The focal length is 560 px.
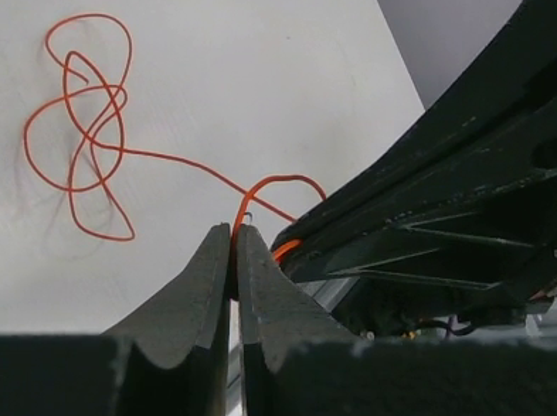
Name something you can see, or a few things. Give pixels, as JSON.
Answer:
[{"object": "thin red cable", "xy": [101, 94]}]

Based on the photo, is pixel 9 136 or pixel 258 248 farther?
pixel 9 136

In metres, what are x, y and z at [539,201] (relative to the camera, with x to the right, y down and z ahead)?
(0.075, -0.002, 0.169)

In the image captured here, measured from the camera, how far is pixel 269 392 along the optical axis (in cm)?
4.6

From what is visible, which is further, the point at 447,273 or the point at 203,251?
the point at 447,273

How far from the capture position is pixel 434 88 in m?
0.779

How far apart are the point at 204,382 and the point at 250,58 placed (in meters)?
0.463

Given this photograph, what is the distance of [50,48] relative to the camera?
34.0cm

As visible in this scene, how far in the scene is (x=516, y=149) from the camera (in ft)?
0.504

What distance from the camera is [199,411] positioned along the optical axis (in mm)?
51

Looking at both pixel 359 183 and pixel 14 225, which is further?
pixel 14 225

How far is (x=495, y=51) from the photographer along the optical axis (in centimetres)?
16.4

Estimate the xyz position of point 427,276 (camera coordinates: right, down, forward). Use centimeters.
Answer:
(4.8, 2.3, 19.0)

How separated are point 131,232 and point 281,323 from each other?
0.290 metres

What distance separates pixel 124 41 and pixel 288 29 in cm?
20.6

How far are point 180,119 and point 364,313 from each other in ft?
0.806

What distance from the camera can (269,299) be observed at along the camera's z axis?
9.5cm

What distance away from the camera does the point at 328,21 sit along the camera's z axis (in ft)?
1.978
